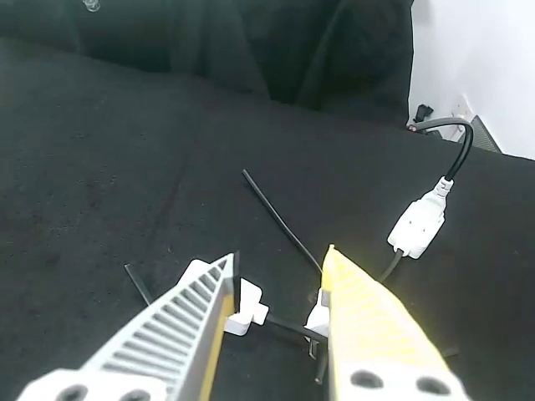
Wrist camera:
Operator: What's the end-to-end length of the small white connector at column 419, row 225, in m?
Robot: Based on the photo, the length of the small white connector at column 419, row 225 is estimated at 0.064 m.
Operator: depth from camera for the small white connector at column 419, row 225
In m, please.
Robot: The small white connector at column 419, row 225 lies at roughly 0.302 m from the camera.
